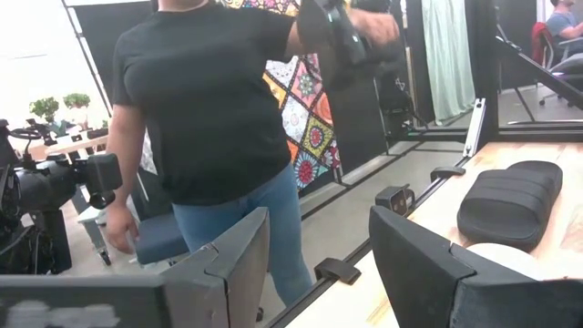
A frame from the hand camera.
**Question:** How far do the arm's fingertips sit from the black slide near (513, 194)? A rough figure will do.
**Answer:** Approximately 15 inches

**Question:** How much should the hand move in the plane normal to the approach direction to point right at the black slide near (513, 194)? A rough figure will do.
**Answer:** Right 11 inches / down 4 inches

